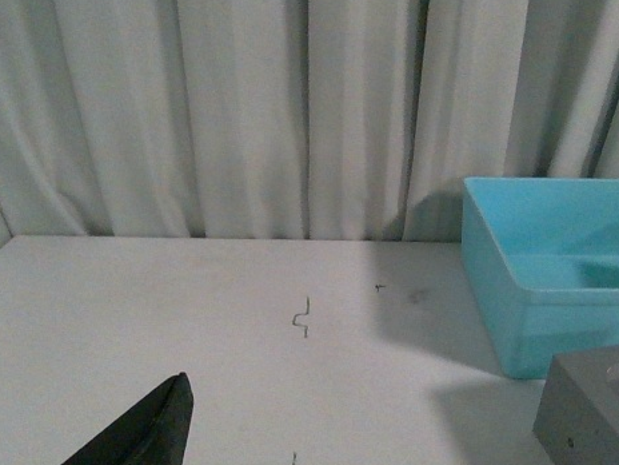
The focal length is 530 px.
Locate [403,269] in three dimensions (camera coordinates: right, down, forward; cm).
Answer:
(11.1, 4.3, 62.1)

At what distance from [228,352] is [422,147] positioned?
0.307 meters

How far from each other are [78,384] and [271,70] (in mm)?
362

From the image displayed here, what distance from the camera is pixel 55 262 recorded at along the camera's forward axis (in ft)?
2.147

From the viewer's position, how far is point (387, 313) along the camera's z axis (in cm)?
55.0

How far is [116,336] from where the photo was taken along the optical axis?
0.535 meters

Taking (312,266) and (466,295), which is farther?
(312,266)

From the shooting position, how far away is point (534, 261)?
24.71 inches

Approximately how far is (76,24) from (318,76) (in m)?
0.246

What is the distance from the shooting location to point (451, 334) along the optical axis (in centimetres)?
51.6

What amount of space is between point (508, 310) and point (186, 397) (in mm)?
389

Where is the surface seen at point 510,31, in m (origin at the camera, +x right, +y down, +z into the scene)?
(0.203, -0.203, 0.536)

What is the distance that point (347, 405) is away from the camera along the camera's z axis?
44.0 cm

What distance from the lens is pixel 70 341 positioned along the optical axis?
0.530 meters

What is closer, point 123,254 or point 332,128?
point 332,128

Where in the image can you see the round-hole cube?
[603, 428]

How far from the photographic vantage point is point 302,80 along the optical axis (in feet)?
1.939

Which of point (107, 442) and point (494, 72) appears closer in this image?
point (107, 442)
